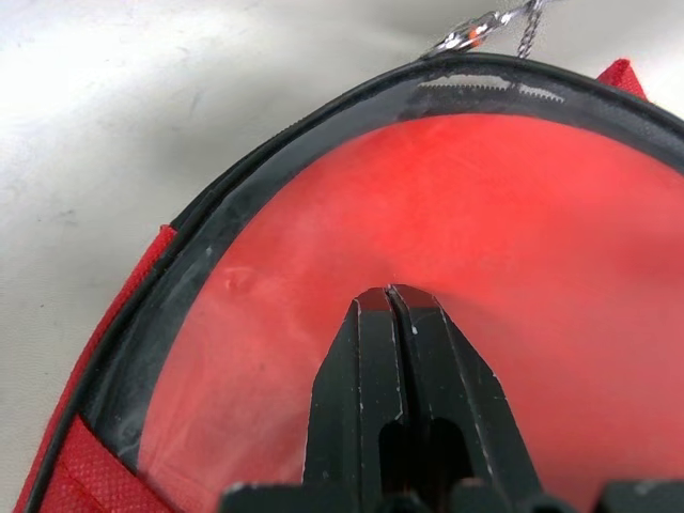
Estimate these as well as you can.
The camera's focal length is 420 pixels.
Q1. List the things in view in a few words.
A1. Black gripper, round red item with black trim, metallic cord or chain, pale surface.

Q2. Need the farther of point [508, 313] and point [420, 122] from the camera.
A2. Point [420, 122].

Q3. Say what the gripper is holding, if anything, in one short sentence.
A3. The gripper doesn't appear to be holding anything.

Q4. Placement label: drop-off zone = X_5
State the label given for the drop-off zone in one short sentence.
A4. The drop-off zone is labelled X_5.

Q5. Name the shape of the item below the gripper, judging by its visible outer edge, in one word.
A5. Round

